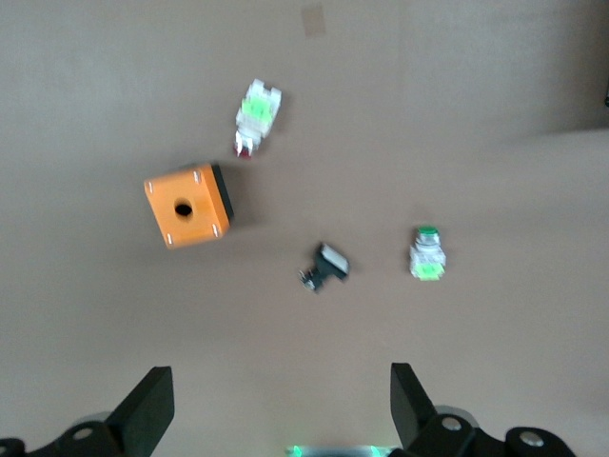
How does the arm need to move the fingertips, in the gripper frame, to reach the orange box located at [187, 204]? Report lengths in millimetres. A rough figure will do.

Travel 127 millimeters to the left, 72 millimeters up and 264 millimeters forward.

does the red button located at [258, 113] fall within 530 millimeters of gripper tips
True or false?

true

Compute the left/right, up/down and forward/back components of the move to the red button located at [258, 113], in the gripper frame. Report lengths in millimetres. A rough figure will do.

The TCP reaches the red button located at [258, 113] after a tool-frame translation of 45 millimeters to the left, 173 millimeters up and 266 millimeters forward.

